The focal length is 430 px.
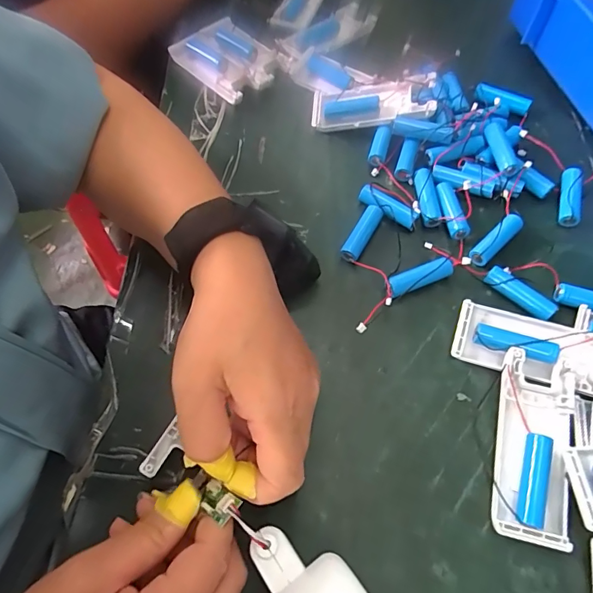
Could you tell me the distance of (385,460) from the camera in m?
0.264

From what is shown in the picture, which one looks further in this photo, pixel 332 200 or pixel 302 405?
pixel 332 200

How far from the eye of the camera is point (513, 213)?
333 millimetres

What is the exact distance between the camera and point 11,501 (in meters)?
0.246

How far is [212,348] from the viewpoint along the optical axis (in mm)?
208

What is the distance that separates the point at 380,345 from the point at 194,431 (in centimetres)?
14.3

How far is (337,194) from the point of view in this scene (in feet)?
1.174

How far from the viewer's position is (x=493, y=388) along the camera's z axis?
281mm

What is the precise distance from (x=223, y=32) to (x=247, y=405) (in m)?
0.392

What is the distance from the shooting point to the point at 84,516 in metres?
0.249

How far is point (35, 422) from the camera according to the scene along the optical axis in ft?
0.855

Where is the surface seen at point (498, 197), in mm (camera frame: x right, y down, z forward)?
(161, -79, 346)

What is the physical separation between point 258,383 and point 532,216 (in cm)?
26.8

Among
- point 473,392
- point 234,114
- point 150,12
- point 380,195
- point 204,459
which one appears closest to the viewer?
point 204,459

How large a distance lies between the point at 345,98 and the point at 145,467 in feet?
1.109

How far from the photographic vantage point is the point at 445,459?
0.264 m

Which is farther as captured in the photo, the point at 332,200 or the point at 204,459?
the point at 332,200

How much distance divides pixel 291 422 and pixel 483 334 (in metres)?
0.146

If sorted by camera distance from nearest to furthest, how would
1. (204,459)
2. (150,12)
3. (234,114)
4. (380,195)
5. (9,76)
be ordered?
(204,459), (9,76), (380,195), (234,114), (150,12)

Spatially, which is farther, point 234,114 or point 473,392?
point 234,114

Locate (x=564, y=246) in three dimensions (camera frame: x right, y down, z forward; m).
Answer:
(0.204, -0.038, 0.331)

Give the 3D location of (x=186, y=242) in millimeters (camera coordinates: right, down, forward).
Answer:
(-63, -31, 247)

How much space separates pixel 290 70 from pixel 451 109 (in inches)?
6.27
